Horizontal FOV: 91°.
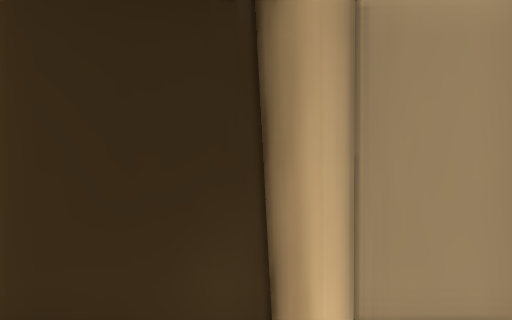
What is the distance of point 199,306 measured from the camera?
0.15 meters

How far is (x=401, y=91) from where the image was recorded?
3.69 inches

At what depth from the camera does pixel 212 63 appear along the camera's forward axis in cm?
16.8

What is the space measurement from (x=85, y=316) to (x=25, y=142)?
0.06m

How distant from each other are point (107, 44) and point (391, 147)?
0.388 ft

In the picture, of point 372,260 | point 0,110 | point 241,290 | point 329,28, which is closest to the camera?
point 0,110

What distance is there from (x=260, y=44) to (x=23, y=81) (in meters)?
0.24

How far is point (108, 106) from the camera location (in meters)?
0.09

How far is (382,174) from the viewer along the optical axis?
129mm

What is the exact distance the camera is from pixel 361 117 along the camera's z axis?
20.8 centimetres

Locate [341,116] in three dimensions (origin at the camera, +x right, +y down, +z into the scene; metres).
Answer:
(0.090, -0.046, 0.264)

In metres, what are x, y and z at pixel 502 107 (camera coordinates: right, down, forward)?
(0.039, -0.008, 0.040)

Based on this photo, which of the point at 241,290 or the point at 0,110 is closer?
the point at 0,110

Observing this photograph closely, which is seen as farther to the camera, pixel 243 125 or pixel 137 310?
pixel 243 125

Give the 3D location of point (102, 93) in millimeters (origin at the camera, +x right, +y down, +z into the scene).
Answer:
(-52, -23, 86)

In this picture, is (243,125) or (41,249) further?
(243,125)

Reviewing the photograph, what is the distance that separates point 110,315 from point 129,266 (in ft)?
0.05

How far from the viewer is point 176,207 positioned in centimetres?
12.6

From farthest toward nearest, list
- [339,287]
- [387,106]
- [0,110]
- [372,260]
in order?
[339,287], [372,260], [387,106], [0,110]

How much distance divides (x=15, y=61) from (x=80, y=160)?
0.03 metres

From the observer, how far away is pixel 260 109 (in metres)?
0.28

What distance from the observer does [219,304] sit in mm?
174

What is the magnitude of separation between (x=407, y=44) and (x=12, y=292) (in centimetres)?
13.4
